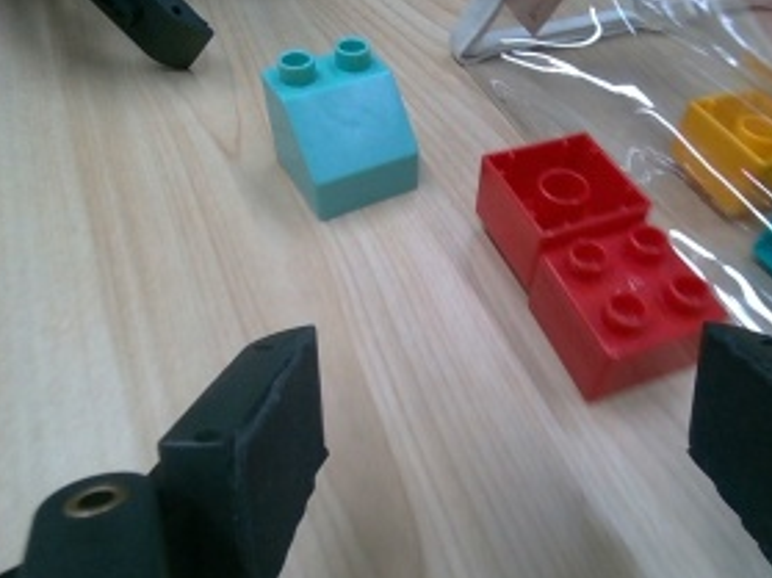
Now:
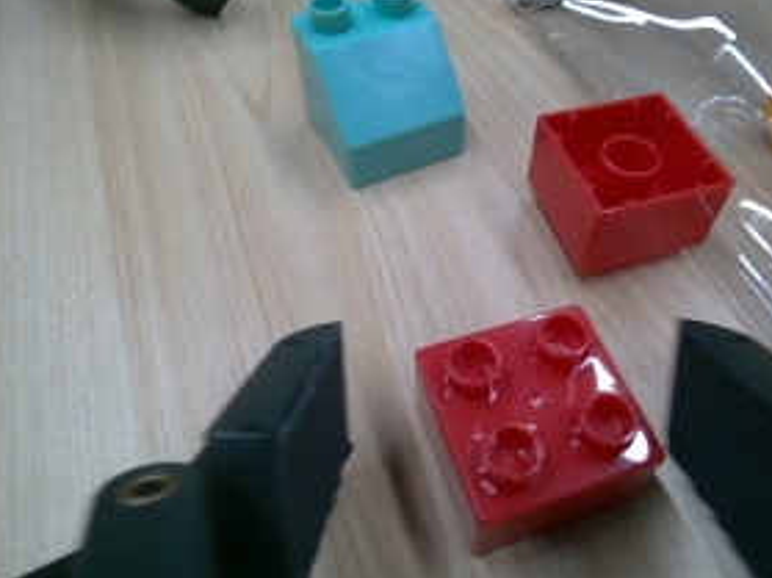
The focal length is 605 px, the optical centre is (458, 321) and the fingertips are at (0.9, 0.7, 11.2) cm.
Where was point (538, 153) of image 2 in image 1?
[484, 187]
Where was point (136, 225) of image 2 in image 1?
[122, 258]
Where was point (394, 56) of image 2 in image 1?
[354, 104]
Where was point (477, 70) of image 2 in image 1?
[427, 115]
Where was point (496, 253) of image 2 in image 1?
[451, 273]
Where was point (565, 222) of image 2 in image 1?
[511, 245]
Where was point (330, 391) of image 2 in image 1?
[300, 397]
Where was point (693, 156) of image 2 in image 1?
[616, 184]
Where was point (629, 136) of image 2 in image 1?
[561, 170]
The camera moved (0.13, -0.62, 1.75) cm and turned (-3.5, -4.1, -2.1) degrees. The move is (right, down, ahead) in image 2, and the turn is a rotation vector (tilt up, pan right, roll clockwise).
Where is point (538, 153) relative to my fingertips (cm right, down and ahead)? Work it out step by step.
In image 1: (484, 187)
Lens distortion: small
Corrected for the turn = (484, 187) rotated by (3.5, 4.1, 2.1) degrees = (534, 149)
Shift in x = 534 - 538 = -4 px, too small to triangulate
Depth by eye ≈ 13.5 cm
Right of the camera = (x - centre x) × depth / focal length = (538 - 458) × 13.5 / 605 = 1.8 cm
Down from the camera = (y - centre y) × depth / focal length = (153 - 321) × 13.5 / 605 = -3.7 cm
From the fingertips = (right, down, depth) - fingertips = (1.8, -3.7, 13.5) - (0.9, 0.7, 11.2) = (0.9, -4.4, 2.3) cm
Between the fingers? no
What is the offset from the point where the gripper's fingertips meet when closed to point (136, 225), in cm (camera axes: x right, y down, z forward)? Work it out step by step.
In image 1: (122, 258)
Lens distortion: small
Corrected for the turn = (122, 258) rotated by (3.5, 4.1, 2.1) degrees = (177, 212)
Shift in x = 177 - 136 = 41 px
Pixels from centre = 177 - 458 = -281 px
Depth = (focal length × move right - pixels from centre × move ahead) / shift = (605 × 0.13 - (-281) × 1.75) / 41 = (78.65 - (-491.75)) / 41 = 570.4 / 41 = 13.9 cm
Right of the camera = (x - centre x) × depth / focal length = (136 - 458) × 13.9 / 605 = -7.4 cm
Down from the camera = (y - centre y) × depth / focal length = (225 - 321) × 13.9 / 605 = -2.2 cm
From the fingertips = (right, down, depth) - fingertips = (-7.4, -2.2, 13.9) - (0.9, 0.7, 11.2) = (-8.3, -2.9, 2.7) cm
Between the fingers? no
